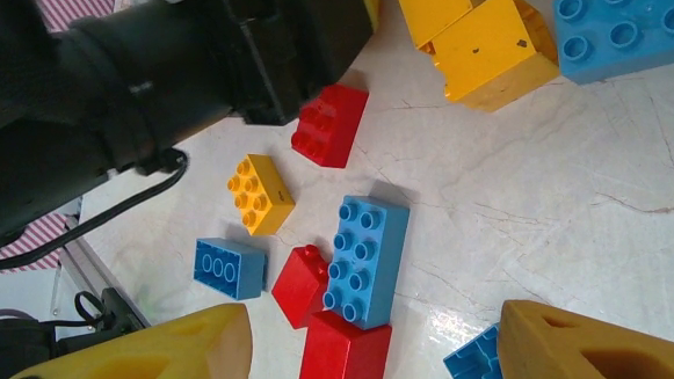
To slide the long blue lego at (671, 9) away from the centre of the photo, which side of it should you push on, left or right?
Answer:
left
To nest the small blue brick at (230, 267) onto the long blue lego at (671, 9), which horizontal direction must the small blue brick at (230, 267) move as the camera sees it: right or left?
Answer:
right
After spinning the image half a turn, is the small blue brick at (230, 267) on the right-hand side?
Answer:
yes
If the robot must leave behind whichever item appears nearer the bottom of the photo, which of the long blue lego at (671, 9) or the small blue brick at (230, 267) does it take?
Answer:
the long blue lego
